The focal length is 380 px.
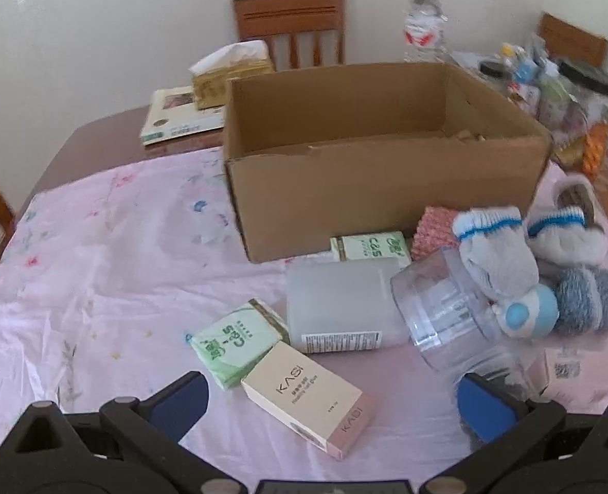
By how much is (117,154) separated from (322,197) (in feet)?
1.365

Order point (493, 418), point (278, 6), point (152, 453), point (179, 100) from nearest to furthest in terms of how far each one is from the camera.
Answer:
point (152, 453) < point (493, 418) < point (179, 100) < point (278, 6)

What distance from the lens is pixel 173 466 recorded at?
0.063 m

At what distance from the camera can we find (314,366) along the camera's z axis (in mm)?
235

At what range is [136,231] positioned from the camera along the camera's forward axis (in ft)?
1.286

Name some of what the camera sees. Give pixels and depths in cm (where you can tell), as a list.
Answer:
- open cardboard box (378, 179): 29.5 cm
- pink KASI carton (308, 398): 21.9 cm
- book (177, 114): 58.7 cm
- tissue box (230, 71): 55.9 cm
- clear plastic jar (441, 310)
- frosted white bottle (343, 305): 25.2 cm

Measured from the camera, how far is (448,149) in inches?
11.11

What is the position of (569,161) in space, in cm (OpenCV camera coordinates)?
(36.8, -13.1, 43.7)

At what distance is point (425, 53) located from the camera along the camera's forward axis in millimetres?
553

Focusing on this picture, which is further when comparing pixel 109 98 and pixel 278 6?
pixel 109 98

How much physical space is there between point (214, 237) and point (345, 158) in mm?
163

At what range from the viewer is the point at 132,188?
0.457 m

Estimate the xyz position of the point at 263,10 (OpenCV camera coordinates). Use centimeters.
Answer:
(-15.4, -82.9, 115.2)

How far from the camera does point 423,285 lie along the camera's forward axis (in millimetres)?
217

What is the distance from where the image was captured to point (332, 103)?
466mm

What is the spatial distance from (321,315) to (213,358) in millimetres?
80

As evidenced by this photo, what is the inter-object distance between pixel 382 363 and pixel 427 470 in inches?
3.32

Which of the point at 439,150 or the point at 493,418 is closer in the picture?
the point at 493,418
